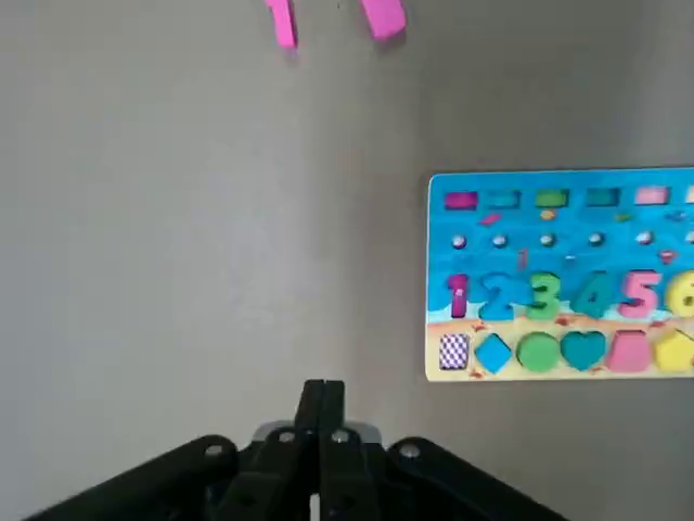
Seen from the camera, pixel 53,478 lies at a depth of 0.415 meters.
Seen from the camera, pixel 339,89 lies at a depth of 0.307 meters.
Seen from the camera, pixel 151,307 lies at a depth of 0.359 meters.
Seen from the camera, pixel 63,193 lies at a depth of 0.332 meters.
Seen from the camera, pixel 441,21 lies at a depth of 0.293 meters.
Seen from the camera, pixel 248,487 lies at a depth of 0.082 meters.
